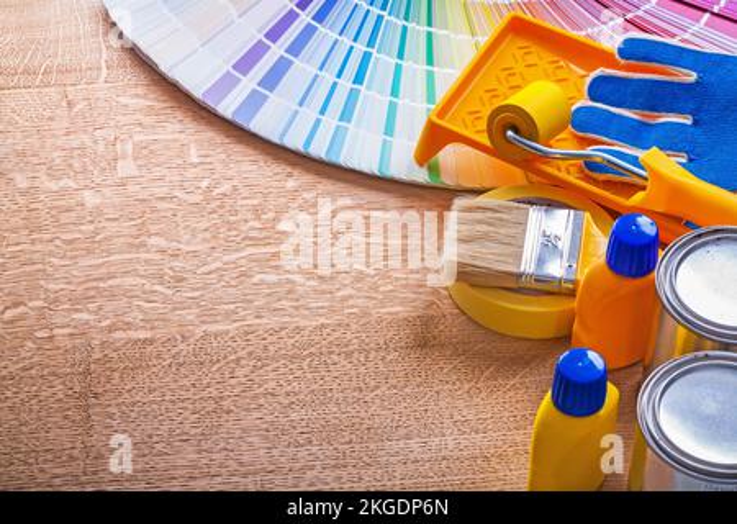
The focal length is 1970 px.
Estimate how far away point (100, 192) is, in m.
1.28
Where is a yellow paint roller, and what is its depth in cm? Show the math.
Location: (529, 118)
Opposite edges: (492, 144), (564, 94)
Size in pixels = √((564 - 492)² + (144 - 94)²) = 88 px
True size ≈ 5.5 cm
Depth = focal length × true size / size in pixels = 1970 × 5.5 / 88 = 123.1 cm
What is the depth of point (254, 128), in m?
1.31
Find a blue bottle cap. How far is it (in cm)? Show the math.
Location: (580, 382)
Opposite edges: (575, 415), (583, 347)
Size in pixels = √((583 - 575)² + (415 - 347)²) = 68 px
True size ≈ 3.6 cm
Depth = focal length × true size / size in pixels = 1970 × 3.6 / 68 = 104.3 cm
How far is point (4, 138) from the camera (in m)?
1.33
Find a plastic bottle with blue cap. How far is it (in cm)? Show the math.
Location: (621, 295)
Opposite edges: (606, 362), (637, 213)
Size in pixels = √((637 - 606)² + (362 - 213)²) = 152 px
True size ≈ 8.7 cm
Depth = focal length × true size / size in pixels = 1970 × 8.7 / 152 = 112.8 cm
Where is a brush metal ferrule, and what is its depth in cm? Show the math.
Location: (552, 249)
Opposite edges: (546, 290), (557, 208)
Size in pixels = √((557 - 546)² + (290 - 208)²) = 83 px
True size ≈ 4.9 cm
Depth = focal length × true size / size in pixels = 1970 × 4.9 / 83 = 116.3 cm
